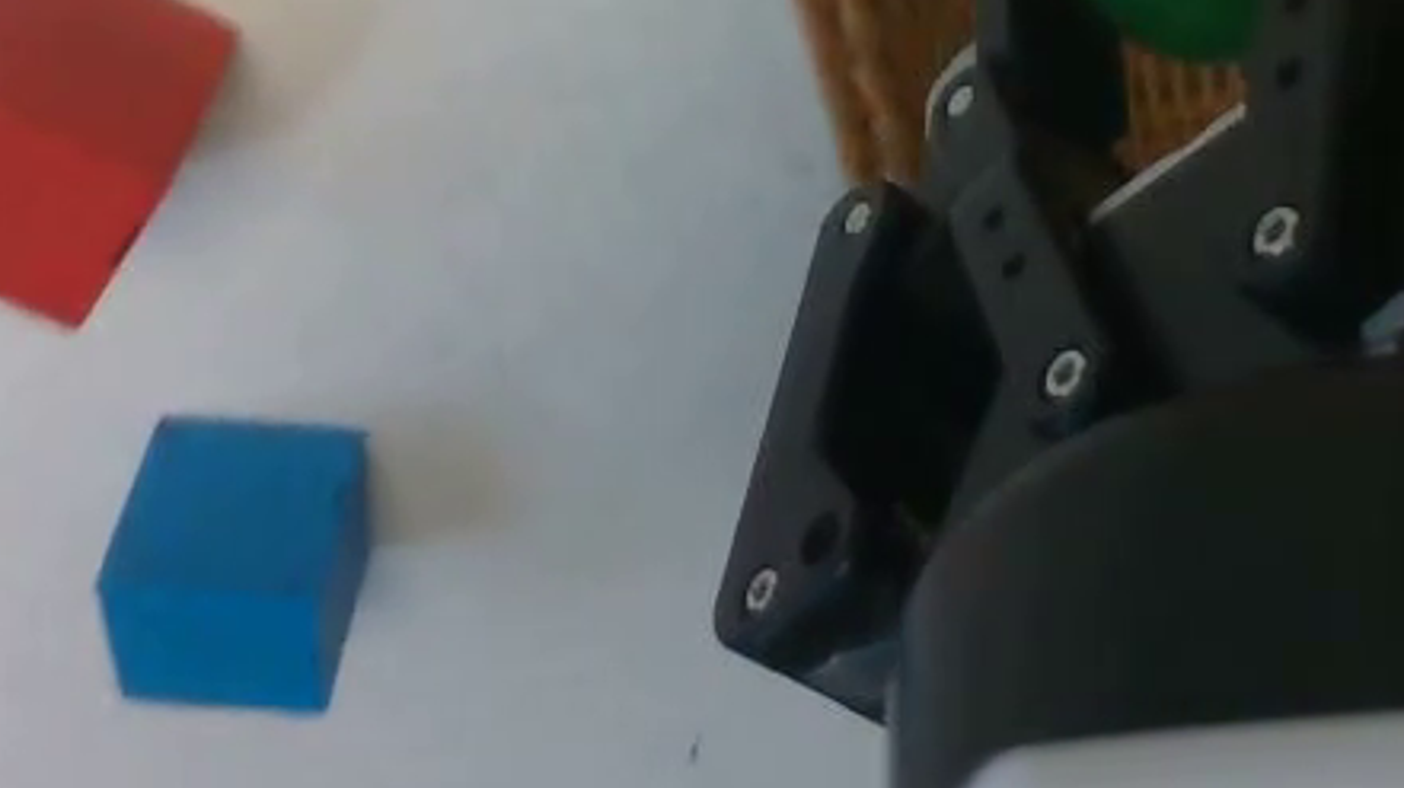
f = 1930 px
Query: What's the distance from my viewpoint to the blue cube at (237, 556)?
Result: 45.3 centimetres
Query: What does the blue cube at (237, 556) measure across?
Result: 6.0 centimetres
